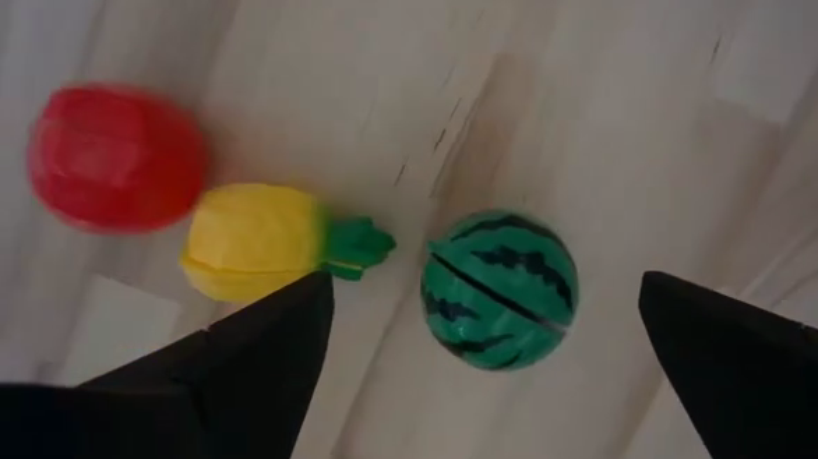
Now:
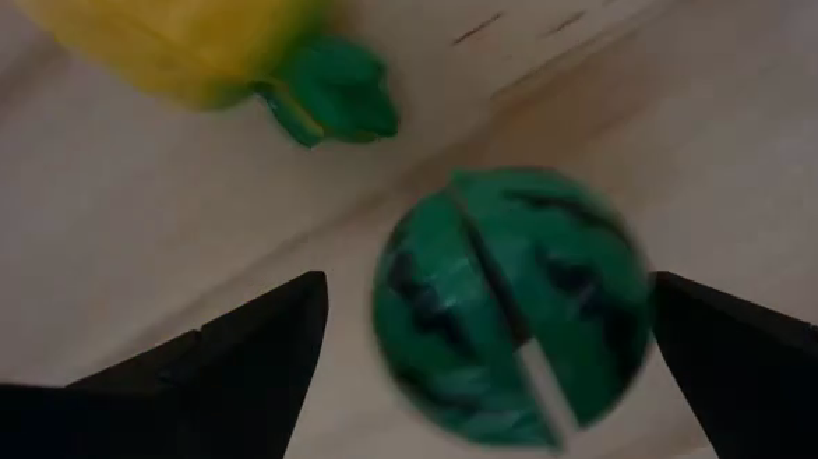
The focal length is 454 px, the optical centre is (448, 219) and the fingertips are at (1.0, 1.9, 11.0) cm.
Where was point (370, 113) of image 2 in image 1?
[377, 242]
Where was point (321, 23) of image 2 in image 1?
[333, 219]
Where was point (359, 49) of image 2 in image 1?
[354, 219]
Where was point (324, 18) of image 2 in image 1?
[333, 216]
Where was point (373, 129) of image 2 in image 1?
[382, 248]
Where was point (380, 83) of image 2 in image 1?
[373, 226]
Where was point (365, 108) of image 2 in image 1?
[373, 241]
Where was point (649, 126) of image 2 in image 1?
[515, 153]
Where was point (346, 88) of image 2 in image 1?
[360, 240]
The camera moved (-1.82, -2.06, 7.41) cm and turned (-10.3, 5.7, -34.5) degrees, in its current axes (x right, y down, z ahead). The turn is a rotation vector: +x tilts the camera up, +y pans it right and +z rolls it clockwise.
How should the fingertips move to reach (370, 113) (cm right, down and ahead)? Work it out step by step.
Same point in image 1: (377, 242)
Lens distortion: small
Without the rotation = (377, 242) rotated by (10.3, -5.7, 34.5) degrees = (355, 105)
Shift in x = 355 - 370 = -15 px
Pixels from centre = 355 - 448 = -93 px
Depth = (focal length × move right - pixels from centre × move ahead) / shift = (454 × (-1.82) - (-93) × 7.41) / (-15) = (-826.28 - (-689.13)) / (-15) = -137.15 / (-15) = 9.1 cm
Right of the camera = (x - centre x) × depth / focal length = (370 - 448) × 9.1 / 454 = -1.6 cm
Down from the camera = (y - centre y) × depth / focal length = (113 - 219) × 9.1 / 454 = -2.1 cm
From the fingertips = (right, down, depth) - fingertips = (-1.6, -2.1, 9.1) - (1.0, 1.9, 11.0) = (-2.6, -4.0, -1.9) cm
Between the fingers? no
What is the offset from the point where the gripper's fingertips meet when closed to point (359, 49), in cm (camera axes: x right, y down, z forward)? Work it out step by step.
Same point in image 1: (354, 219)
Lens distortion: small, but there's too little parallax to triangulate reliably
Depth ≈ 9.7 cm
Right of the camera = (x - centre x) × depth / focal length = (359 - 448) × 9.7 / 454 = -1.9 cm
Down from the camera = (y - centre y) × depth / focal length = (49 - 219) × 9.7 / 454 = -3.6 cm
From the fingertips = (right, down, depth) - fingertips = (-1.9, -3.6, 9.7) - (1.0, 1.9, 11.0) = (-2.9, -5.5, -1.3) cm
Between the fingers? no
